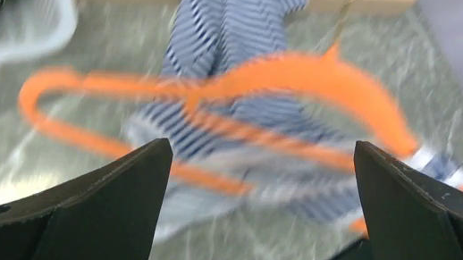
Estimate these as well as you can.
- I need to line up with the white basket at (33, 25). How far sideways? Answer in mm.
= 267 to the left
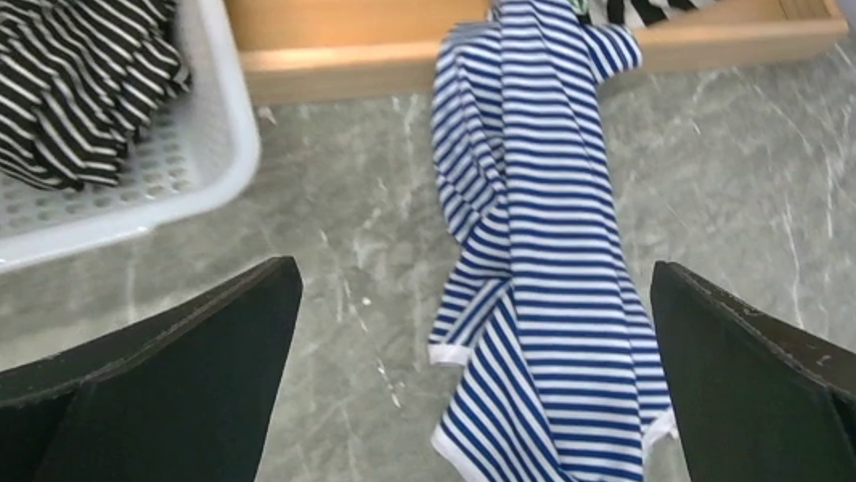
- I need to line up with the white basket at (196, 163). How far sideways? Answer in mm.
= 206 to the left
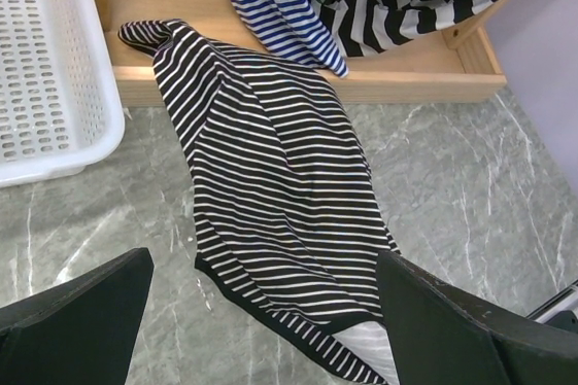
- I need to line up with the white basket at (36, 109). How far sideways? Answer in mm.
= 243 to the left
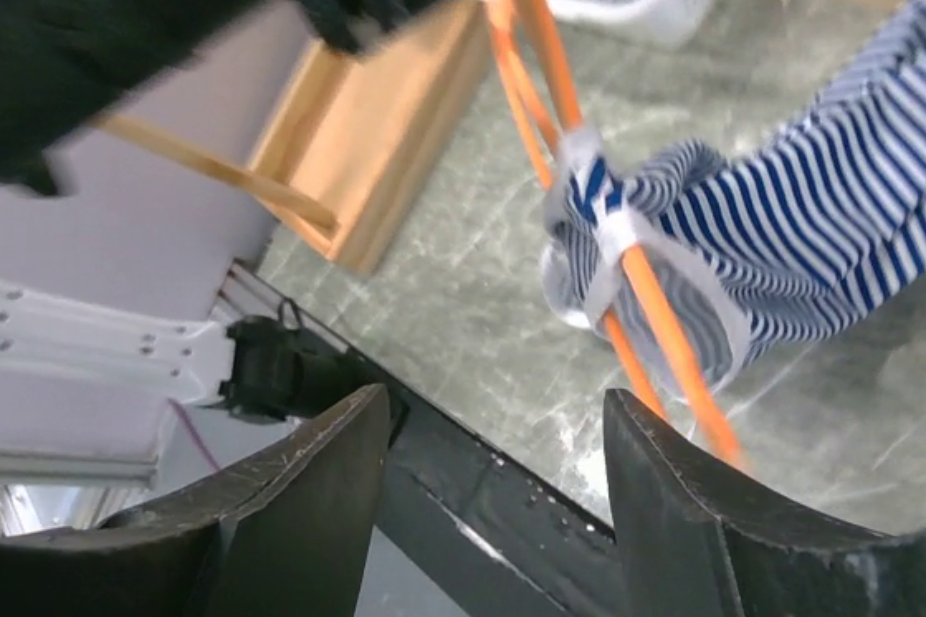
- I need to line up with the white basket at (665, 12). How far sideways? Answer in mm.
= 110 to the right
